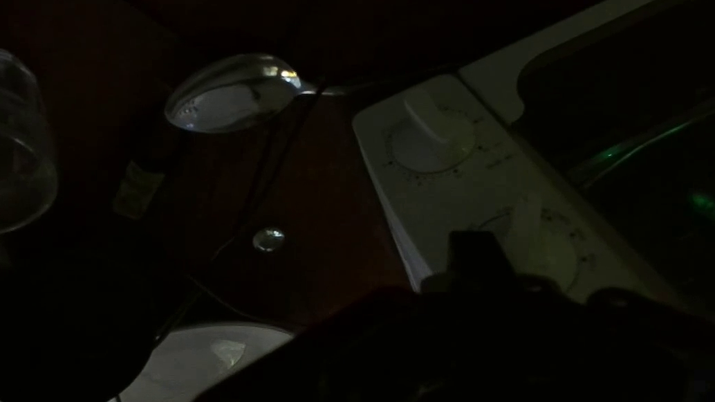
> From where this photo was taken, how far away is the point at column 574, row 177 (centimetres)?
21.9 cm
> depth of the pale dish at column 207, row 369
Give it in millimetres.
405 mm
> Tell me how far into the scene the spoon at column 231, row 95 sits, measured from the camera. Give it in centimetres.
23.2 cm
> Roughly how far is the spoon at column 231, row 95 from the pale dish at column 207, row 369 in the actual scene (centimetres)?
25.8 cm
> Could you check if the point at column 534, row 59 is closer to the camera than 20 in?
Yes
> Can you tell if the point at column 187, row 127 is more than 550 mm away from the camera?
No
